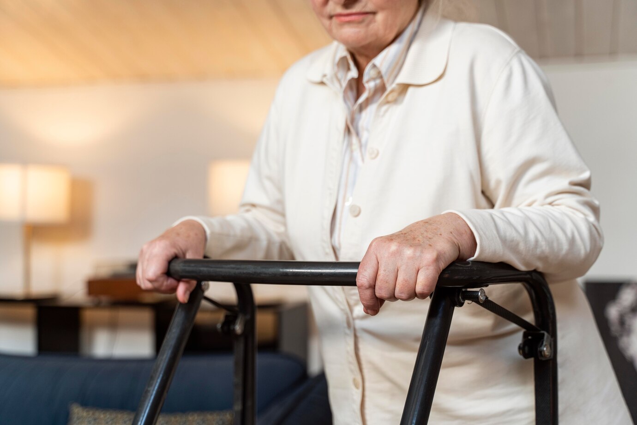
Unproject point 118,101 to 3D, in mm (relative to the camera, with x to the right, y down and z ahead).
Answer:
(-1525, -842, 4891)

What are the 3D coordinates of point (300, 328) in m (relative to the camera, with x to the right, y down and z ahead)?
(-0.12, 0.79, 4.35)

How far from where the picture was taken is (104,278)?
13.7 ft

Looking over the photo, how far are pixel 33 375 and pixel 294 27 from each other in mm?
2466

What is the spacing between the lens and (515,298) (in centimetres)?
96

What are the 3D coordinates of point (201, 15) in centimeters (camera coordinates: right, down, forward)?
(-69, -116, 378)

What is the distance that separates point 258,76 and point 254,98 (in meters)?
0.15

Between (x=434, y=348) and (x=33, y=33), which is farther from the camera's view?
(x=33, y=33)

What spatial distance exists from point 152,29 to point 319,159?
131 inches

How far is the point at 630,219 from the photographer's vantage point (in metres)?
3.93

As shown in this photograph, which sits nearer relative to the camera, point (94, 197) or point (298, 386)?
point (298, 386)

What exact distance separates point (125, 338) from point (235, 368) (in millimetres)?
3994

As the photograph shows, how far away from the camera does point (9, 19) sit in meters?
4.08

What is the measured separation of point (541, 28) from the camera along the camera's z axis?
3588 millimetres

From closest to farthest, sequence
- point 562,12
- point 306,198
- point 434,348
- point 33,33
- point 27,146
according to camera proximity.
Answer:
point 434,348 → point 306,198 → point 562,12 → point 33,33 → point 27,146

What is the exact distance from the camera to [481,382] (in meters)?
0.94

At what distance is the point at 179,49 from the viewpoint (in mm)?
4301

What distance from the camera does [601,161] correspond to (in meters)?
3.97

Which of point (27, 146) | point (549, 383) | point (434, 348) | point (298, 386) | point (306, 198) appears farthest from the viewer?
point (27, 146)

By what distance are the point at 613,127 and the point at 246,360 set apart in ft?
11.9

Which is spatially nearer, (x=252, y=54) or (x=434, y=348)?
(x=434, y=348)

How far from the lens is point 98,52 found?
447 cm

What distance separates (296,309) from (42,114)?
261 cm
